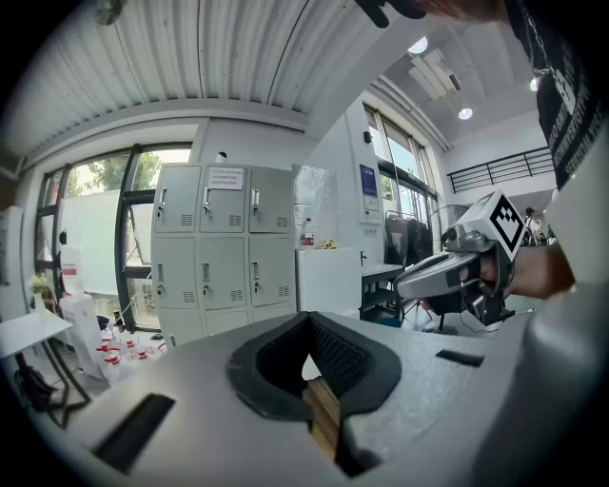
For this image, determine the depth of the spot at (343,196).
168.9 centimeters
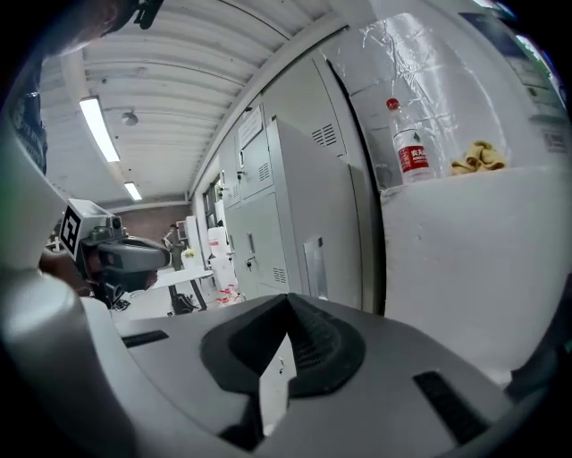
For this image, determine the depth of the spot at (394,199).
20.6 centimeters
